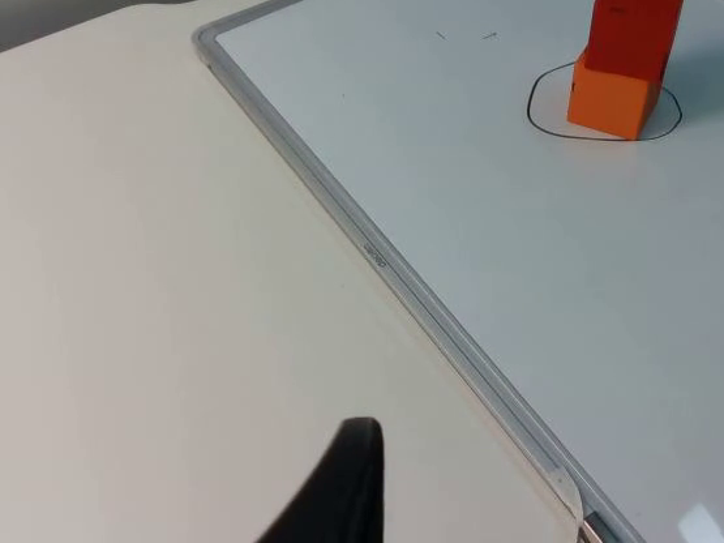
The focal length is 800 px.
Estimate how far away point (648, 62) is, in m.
0.50
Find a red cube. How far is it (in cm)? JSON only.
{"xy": [638, 7], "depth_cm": 48.5}
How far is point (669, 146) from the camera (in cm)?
54.9
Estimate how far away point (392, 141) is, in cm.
56.6
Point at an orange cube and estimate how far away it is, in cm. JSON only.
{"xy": [612, 102], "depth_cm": 53.4}
